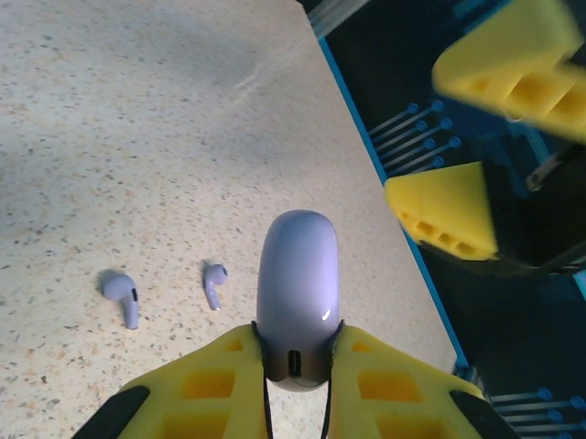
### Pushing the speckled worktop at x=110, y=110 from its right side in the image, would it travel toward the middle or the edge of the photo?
the edge

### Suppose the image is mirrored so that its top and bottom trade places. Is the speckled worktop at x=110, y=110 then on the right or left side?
left

